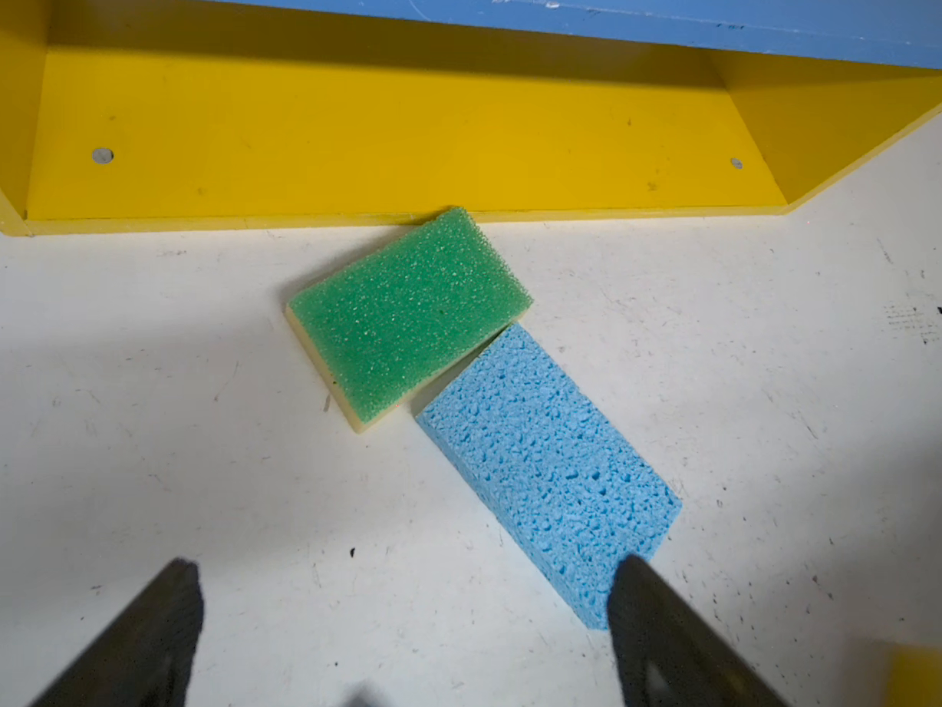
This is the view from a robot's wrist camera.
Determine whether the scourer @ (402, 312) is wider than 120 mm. nope
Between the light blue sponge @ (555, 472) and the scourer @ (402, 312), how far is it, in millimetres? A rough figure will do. That's roughly 105 mm.
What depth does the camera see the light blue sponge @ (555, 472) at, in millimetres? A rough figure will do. Looks like 252 mm.
